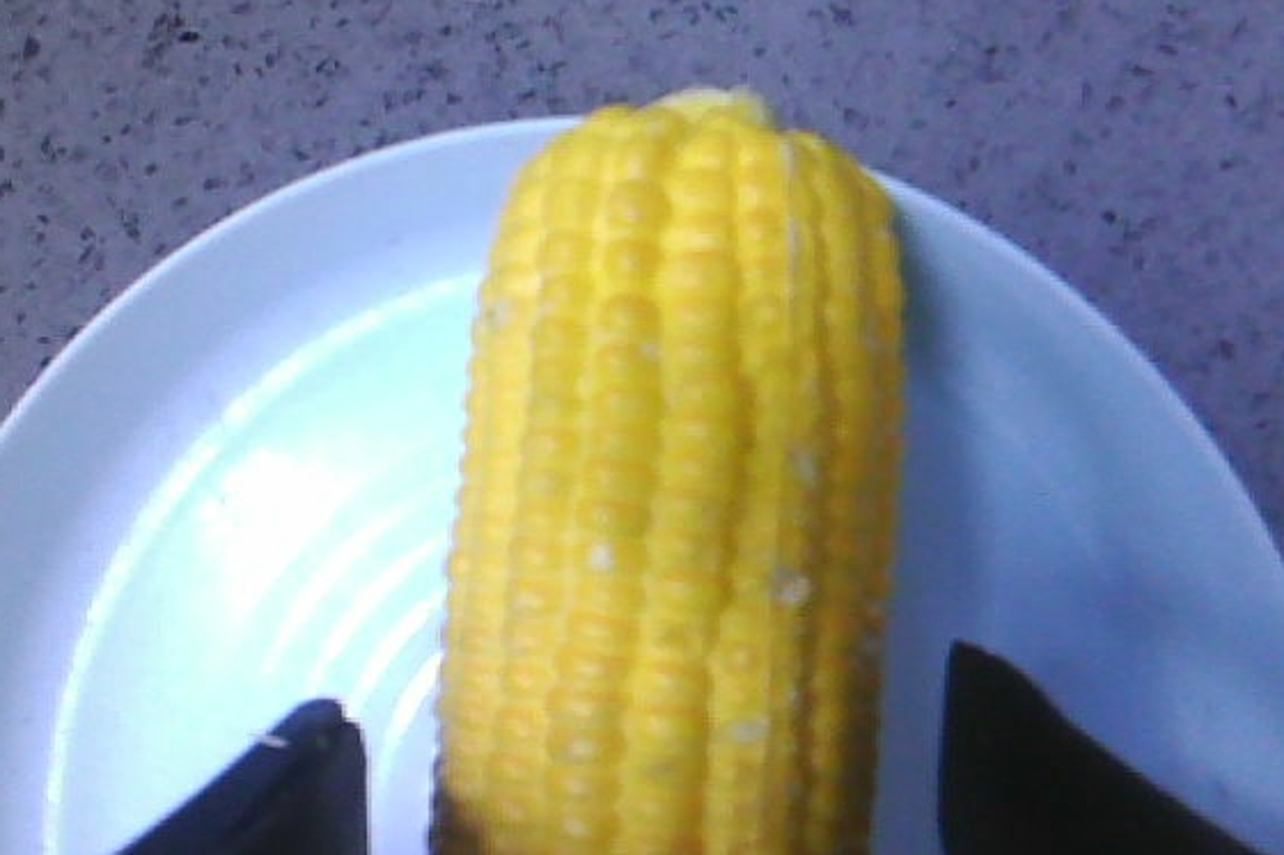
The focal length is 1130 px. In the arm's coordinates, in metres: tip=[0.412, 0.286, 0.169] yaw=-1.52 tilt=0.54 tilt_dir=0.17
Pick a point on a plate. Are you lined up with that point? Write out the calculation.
Plate: at (196, 537)
Spot straight below the gripper: (668, 773)
Offset right in the picture ≈ -0.070 m
Offset up in the picture ≈ 0.032 m
Picture right, in the arm's axes = (cos(yaw), sin(yaw)) = (cos(-1.52), sin(-1.52)) = (0.051, -0.999)
Picture up, in the arm's axes = (-sin(yaw), cos(yaw)) = (0.999, 0.051)
Move = offset right · picture right + offset up · picture up = -0.070 · (0.051, -0.999) + 0.032 · (0.999, 0.051) = (0.028, 0.072) m
Target = tip + move = (0.412, 0.286) + (0.028, 0.072) = (0.440, 0.358) m
Distance to move = √(0.028² + 0.072²) = 0.077 m
Lined up (within 0.02 m)? 0.077 ≥ 0.02, so no
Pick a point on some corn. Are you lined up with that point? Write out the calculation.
Corn: at (675, 537)
Spot straight below the gripper: (668, 773)
Offset right in the picture ≈ 0.002 m
Offset up in the picture ≈ 0.024 m
Picture right, in the arm's axes = (cos(yaw), sin(yaw)) = (cos(-1.52), sin(-1.52)) = (0.051, -0.999)
Picture up, in the arm's axes = (-sin(yaw), cos(yaw)) = (0.999, 0.051)
Move = offset right · picture right + offset up · picture up = 0.002 · (0.051, -0.999) + 0.024 · (0.999, 0.051) = (0.024, -0.001) m
Target = tip + move = (0.412, 0.286) + (0.024, -0.001) = (0.436, 0.285) m
Distance to move = √(0.024² + (-0.001)²) = 0.024 m
Lined up (within 0.02 m)? 0.024 ≥ 0.02, so no
